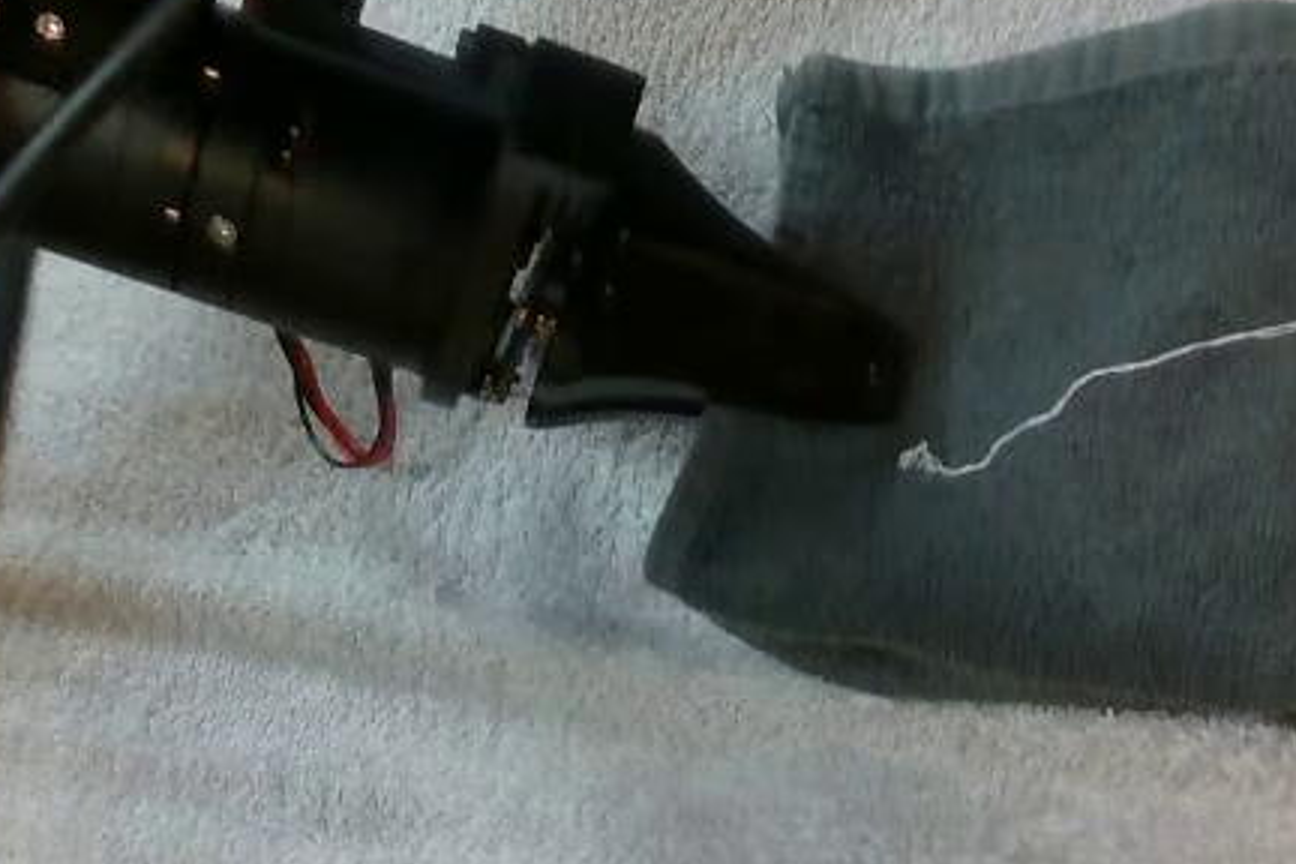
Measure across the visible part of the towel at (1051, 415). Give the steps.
Actual size ≈ 14.6 cm
Edges: (1029, 696), (1081, 44)
Size in pixels = sqrt((1081 - 1029)^2 + (696 - 44)^2) = 654 px
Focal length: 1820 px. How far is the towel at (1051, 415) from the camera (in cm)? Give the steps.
Distance = focal length * actual size / size in pixels = 1820 * 14.6 / 654 = 40.6 cm
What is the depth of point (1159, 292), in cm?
37.4
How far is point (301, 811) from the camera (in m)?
0.462
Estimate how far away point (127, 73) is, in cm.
28.5
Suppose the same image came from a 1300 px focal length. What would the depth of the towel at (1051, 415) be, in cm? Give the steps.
Distance = focal length * actual size / size in pixels = 1300 * 14.6 / 654 = 29.0 cm
